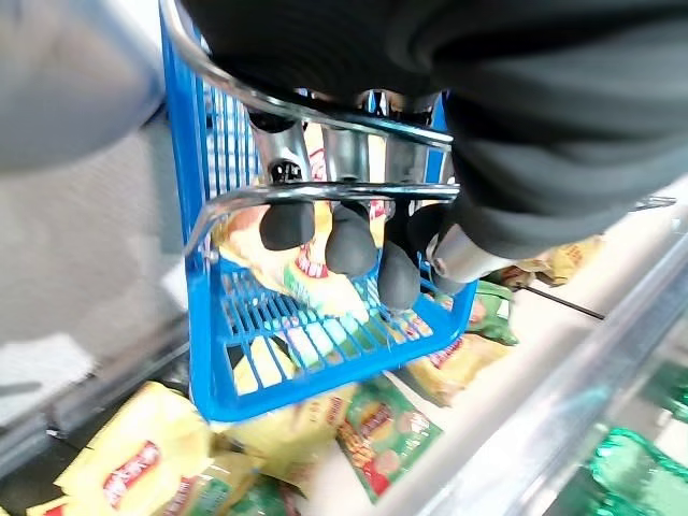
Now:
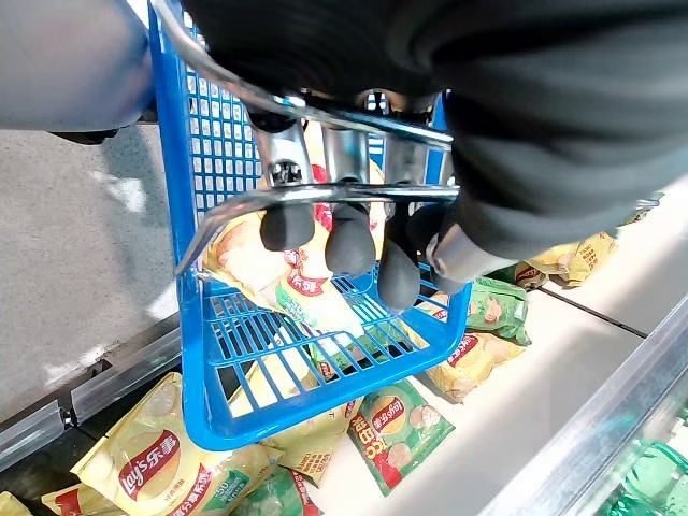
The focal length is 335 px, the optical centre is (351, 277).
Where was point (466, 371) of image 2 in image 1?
[451, 373]
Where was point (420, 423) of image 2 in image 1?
[409, 428]
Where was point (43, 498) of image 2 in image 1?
[28, 511]
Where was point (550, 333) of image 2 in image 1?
[537, 332]
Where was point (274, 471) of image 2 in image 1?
[258, 481]
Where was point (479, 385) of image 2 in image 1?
[467, 386]
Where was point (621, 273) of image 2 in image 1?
[607, 269]
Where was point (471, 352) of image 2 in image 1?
[456, 353]
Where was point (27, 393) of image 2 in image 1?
[17, 410]
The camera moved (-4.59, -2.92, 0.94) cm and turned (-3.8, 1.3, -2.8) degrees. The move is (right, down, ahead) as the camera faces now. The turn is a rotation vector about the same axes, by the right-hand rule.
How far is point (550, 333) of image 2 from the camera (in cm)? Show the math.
In image 1: (537, 332)
Lens distortion: small
Corrected for the turn = (537, 332) rotated by (3.8, -1.3, 2.8) degrees = (523, 317)
Disparity in x = 523 − 550 = -27 px
Pixels from centre = 523 − 351 = 172 px
Depth = (focal length × move right − pixels from centre × move ahead) / disparity = (335 × (-4.59) − 172 × 0.94) / (-27) = (-1537.65 − 161.68) / (-27) = -1699.33 / (-27) = 62.9 cm
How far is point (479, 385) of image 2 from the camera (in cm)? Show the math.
In image 1: (467, 386)
Lens distortion: small
Corrected for the turn = (467, 386) rotated by (3.8, -1.3, 2.8) degrees = (452, 366)
Disparity in x = 452 − 479 = -27 px
Pixels from centre = 452 − 351 = 101 px
Depth = (focal length × move right − pixels from centre × move ahead) / disparity = (335 × (-4.59) − 101 × 0.94) / (-27) = (-1537.65 − 94.94) / (-27) = -1632.59 / (-27) = 60.5 cm
